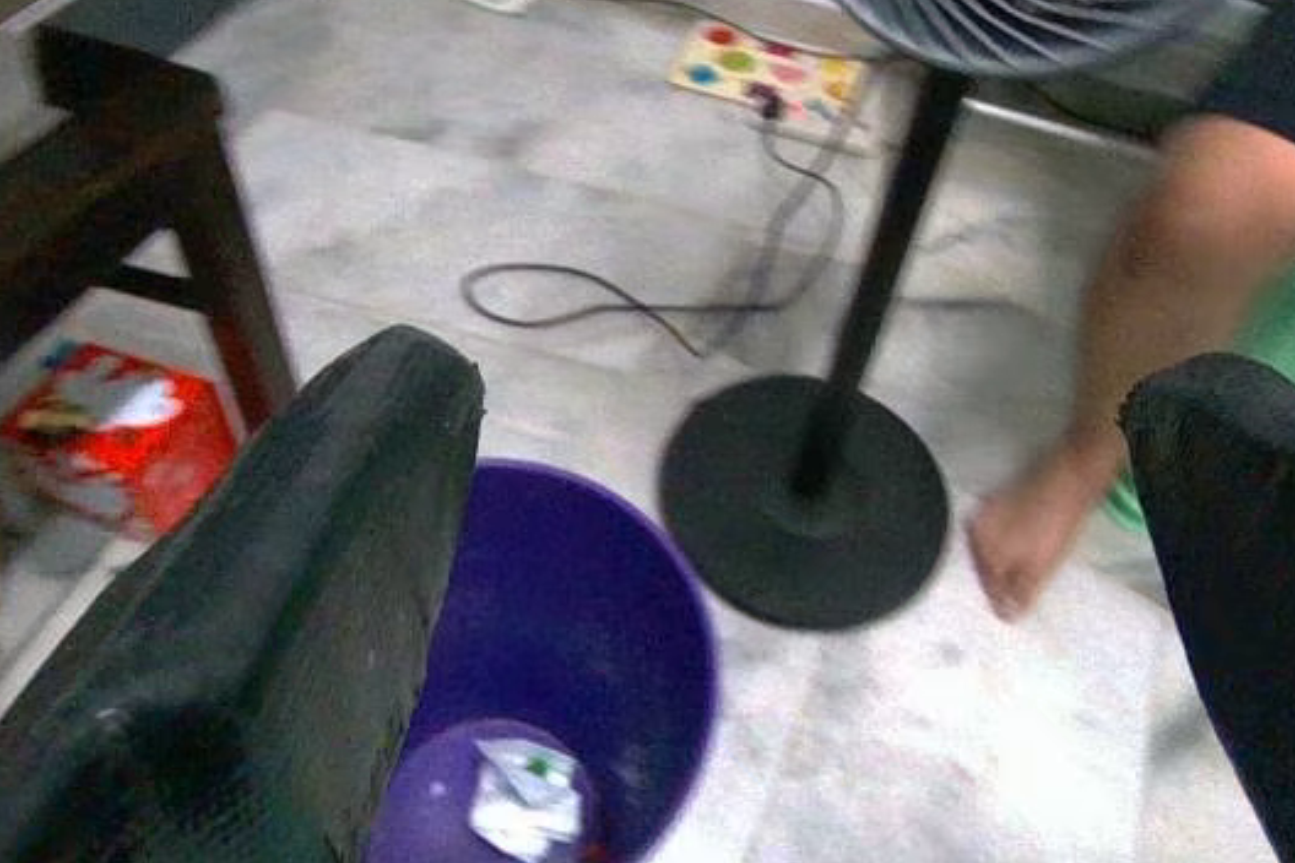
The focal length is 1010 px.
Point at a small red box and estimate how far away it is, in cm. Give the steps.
Location: (121, 435)
Opposite edges: (80, 510), (154, 363)
Size in pixels = √((154 − 80)² + (510 − 363)²) = 165 px
Real size ≈ 13.5 cm
Distance from the camera = focal length × real size / size in pixels = 1010 × 13.5 / 165 = 82.6 cm
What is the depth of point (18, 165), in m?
0.557
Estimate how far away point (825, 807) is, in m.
0.812
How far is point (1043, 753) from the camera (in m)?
0.864
